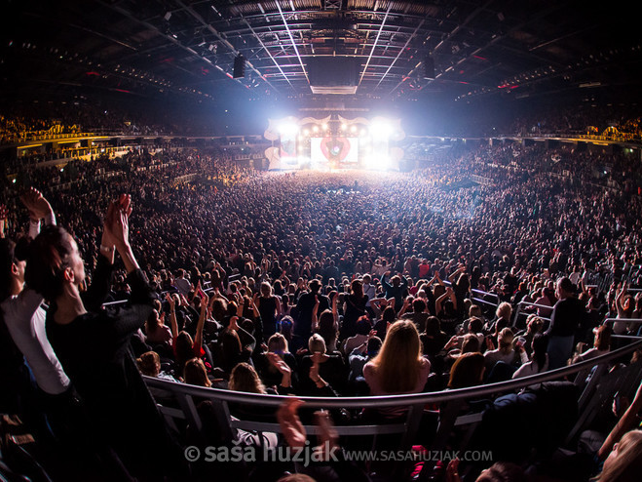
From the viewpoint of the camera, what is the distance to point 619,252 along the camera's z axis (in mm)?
10467

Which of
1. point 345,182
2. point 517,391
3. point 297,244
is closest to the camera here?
point 517,391

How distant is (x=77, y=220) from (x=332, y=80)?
13433 millimetres

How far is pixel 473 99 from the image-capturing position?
1354 inches

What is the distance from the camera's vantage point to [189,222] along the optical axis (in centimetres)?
1470

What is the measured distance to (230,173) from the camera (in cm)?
3687

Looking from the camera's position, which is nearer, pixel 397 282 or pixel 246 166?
pixel 397 282

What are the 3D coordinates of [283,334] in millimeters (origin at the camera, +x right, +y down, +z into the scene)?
(-500, 1274, 4960)

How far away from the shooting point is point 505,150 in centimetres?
3200

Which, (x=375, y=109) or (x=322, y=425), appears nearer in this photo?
(x=322, y=425)

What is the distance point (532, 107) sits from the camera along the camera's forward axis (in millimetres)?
29925

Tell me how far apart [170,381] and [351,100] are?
4615cm

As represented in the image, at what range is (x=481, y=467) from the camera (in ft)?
6.80

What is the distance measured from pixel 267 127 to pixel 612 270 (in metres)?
45.4

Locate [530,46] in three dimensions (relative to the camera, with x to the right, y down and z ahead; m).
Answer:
(9.54, -8.83, 16.00)

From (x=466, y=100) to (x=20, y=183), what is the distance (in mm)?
36212

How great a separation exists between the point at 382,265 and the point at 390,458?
7.95 m

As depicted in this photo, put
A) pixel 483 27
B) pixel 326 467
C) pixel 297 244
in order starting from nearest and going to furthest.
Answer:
pixel 326 467 < pixel 297 244 < pixel 483 27

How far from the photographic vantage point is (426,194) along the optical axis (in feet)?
77.5

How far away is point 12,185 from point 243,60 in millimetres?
11414

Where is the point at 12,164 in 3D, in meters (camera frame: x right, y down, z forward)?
(-14.18, -3.52, 17.22)

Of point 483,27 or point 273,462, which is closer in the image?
point 273,462

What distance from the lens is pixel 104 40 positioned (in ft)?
54.5
